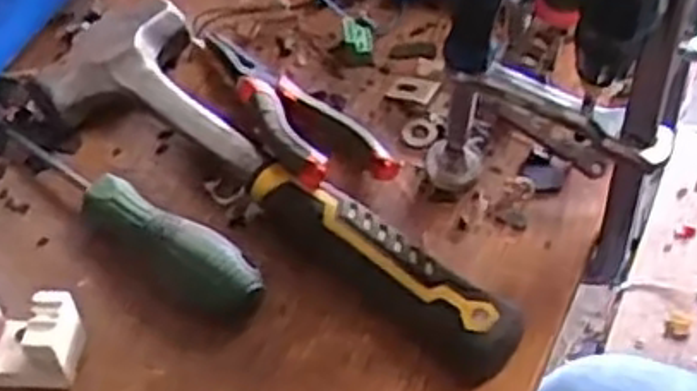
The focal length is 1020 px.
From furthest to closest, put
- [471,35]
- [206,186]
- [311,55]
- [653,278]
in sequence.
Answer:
[653,278] > [311,55] > [206,186] > [471,35]

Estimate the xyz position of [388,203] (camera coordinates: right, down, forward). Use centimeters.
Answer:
(2.1, 0.4, 53.0)

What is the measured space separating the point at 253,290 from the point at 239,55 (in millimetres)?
162

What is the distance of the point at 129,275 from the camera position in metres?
0.511

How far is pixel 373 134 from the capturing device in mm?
549

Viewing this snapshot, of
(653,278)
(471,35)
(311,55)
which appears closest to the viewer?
(471,35)

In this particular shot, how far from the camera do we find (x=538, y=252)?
0.507m

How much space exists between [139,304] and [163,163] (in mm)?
87

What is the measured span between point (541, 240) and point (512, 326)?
0.228ft

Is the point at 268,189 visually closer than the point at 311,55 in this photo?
Yes

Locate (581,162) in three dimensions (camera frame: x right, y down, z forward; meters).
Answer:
(0.116, -0.017, 0.502)

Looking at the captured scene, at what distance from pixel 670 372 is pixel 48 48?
1.481 ft

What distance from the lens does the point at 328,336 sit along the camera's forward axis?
48.0cm

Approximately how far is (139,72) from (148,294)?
0.432 feet

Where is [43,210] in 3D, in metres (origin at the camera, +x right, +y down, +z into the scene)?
(-0.159, 0.007, 0.542)

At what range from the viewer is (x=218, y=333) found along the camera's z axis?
0.479m

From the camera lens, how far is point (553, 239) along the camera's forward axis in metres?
0.508

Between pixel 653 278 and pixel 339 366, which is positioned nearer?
pixel 339 366

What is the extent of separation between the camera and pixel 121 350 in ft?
1.602

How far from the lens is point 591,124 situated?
45.0 centimetres

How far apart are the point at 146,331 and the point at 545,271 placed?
19.5 cm

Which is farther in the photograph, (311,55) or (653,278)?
(653,278)

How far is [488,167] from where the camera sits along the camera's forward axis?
0.536 m
